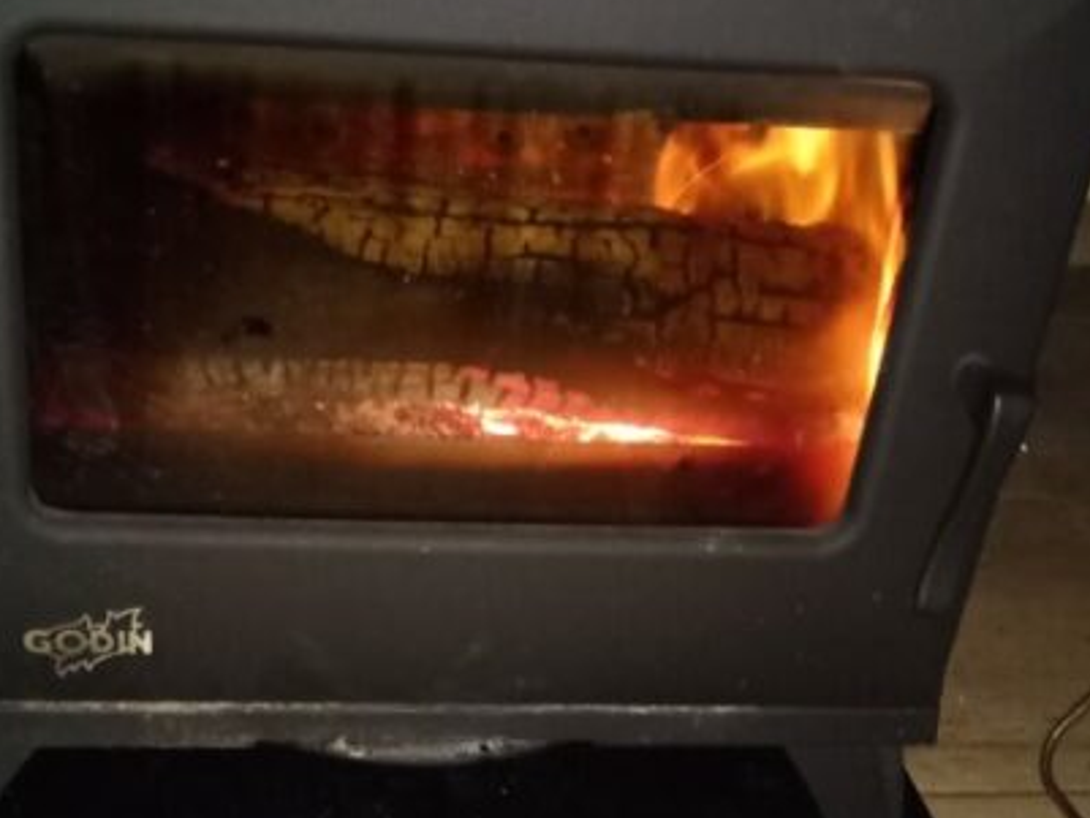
### Please, the length of the burning log seen at (409,406)? Reply in plain English.
Approximately 0.46 m.

